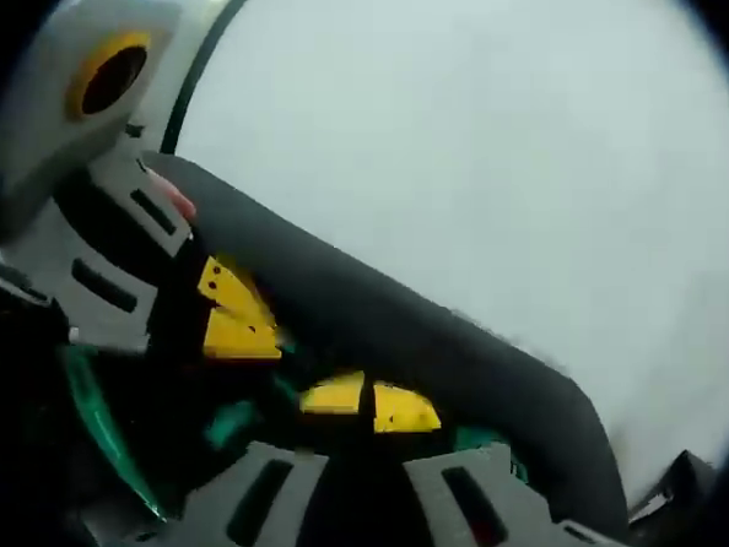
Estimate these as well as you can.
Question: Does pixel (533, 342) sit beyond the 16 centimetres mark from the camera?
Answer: Yes.

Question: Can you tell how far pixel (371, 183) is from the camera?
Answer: 40.0 centimetres.

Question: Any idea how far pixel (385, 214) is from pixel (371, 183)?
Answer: 5.7 centimetres.

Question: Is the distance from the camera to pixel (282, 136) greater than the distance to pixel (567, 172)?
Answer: Yes.

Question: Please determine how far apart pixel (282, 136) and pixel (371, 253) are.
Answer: 30.2 centimetres.

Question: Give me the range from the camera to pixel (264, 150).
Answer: 47.9 centimetres.

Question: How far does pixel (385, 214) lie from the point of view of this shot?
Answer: 40.0 centimetres.

